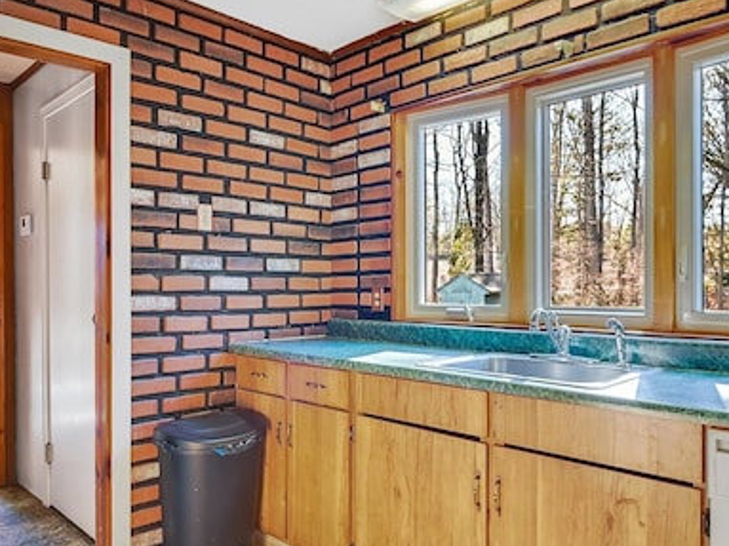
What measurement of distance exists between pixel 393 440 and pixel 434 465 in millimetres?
195

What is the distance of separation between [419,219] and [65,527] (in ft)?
7.88

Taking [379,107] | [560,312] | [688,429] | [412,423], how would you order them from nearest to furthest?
[688,429], [412,423], [560,312], [379,107]

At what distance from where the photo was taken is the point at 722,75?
7.16ft

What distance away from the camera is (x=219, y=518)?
2329 mm

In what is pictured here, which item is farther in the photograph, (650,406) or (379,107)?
(379,107)

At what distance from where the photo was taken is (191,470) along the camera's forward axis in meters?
2.26

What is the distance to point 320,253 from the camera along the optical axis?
331 cm

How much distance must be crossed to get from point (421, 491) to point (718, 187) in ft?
4.88

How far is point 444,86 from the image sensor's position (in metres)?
2.87

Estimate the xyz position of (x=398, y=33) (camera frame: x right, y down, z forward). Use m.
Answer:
(0.16, -1.18, 3.05)

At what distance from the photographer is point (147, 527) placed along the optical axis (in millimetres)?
2476

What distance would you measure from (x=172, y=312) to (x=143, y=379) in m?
0.32

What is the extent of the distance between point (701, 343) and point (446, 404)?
879mm

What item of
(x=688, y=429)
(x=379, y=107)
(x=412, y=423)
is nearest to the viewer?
(x=688, y=429)

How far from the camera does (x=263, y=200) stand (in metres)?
3.03

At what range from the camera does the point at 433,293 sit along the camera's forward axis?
3003 mm

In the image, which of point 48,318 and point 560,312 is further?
point 48,318

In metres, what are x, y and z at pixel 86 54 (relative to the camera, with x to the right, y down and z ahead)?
(-1.12, -0.87, 2.40)

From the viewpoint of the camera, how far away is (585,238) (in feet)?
8.18

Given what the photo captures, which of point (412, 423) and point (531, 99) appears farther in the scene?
point (531, 99)

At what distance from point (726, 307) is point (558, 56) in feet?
3.81

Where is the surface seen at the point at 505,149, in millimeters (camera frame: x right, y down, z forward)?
(621, -542, 2718)
